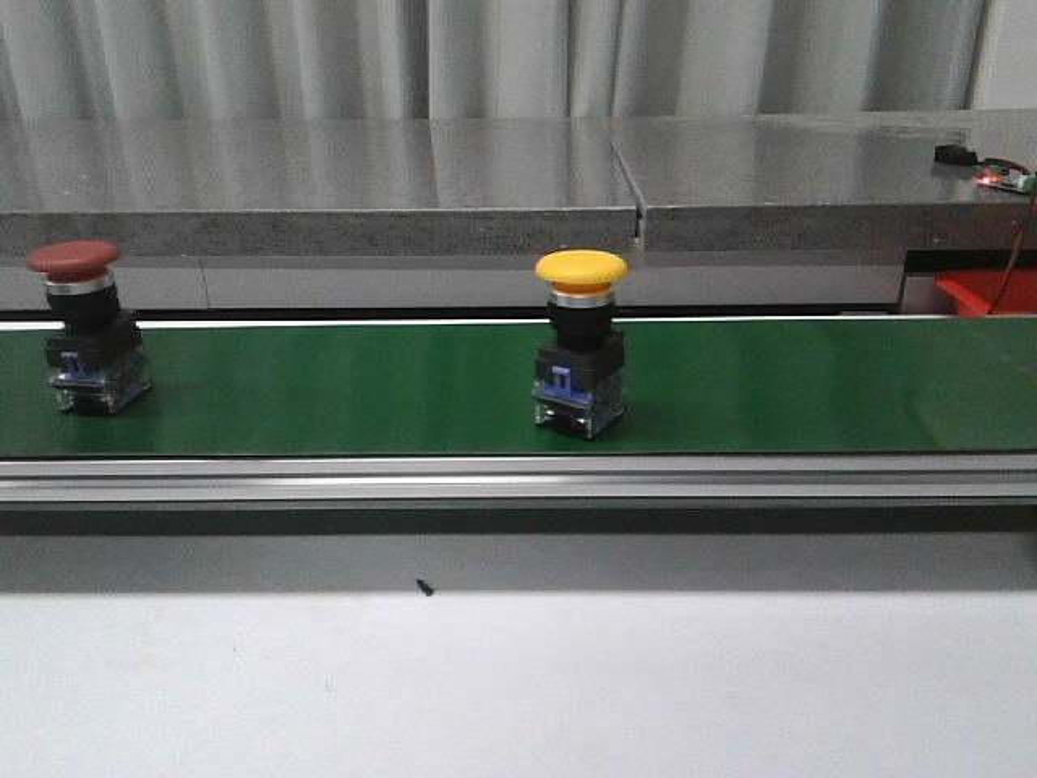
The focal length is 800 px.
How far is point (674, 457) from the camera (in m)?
0.34
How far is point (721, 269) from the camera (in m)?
0.67
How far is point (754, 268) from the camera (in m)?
0.67
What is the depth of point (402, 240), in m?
0.65
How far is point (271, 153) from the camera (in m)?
1.31
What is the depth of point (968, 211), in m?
0.63
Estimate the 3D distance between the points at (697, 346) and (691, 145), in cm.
95.1
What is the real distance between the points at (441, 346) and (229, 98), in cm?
100.3
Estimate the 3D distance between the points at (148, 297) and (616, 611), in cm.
54.4
